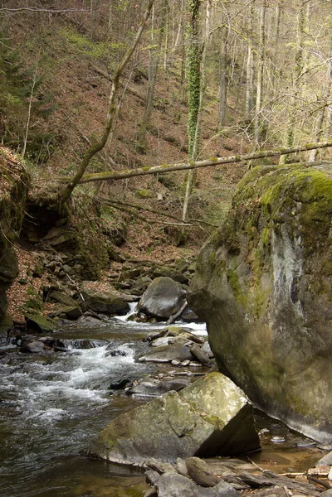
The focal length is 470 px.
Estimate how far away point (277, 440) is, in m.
5.230
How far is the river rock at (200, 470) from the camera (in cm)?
388.9
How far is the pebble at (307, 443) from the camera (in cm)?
504.3
